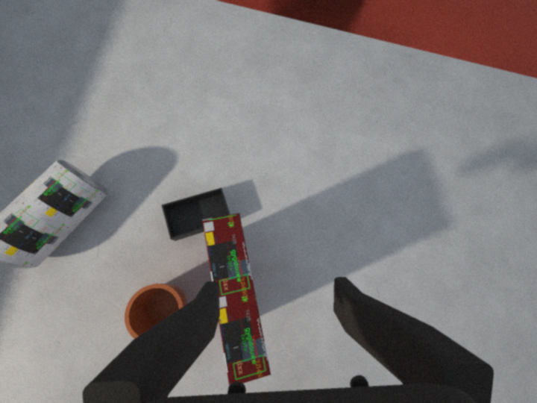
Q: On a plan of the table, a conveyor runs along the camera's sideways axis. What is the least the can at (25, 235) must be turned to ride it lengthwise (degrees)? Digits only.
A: 55
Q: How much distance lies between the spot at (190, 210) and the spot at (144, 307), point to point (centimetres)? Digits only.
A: 14
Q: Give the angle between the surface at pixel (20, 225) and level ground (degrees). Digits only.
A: 17
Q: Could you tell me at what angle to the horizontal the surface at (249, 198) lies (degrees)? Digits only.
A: 0
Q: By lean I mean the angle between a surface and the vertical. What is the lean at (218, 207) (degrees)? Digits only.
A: 90
